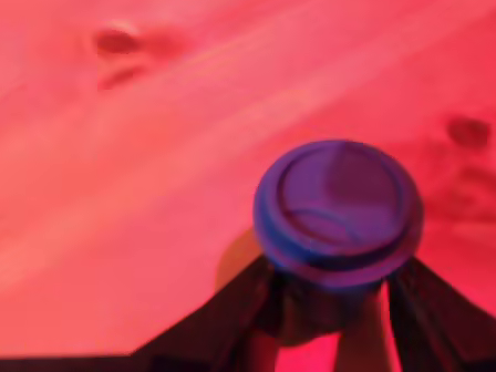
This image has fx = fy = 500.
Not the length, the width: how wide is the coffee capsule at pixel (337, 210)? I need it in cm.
3.2 cm
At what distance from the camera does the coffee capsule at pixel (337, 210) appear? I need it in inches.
3.9 in
